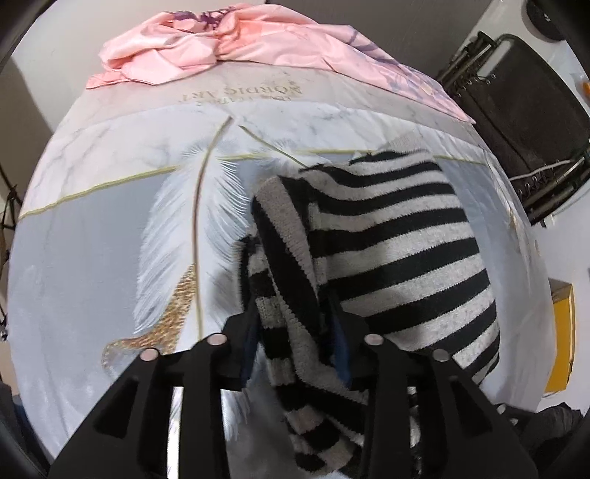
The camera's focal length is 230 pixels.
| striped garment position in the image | (398, 258) |
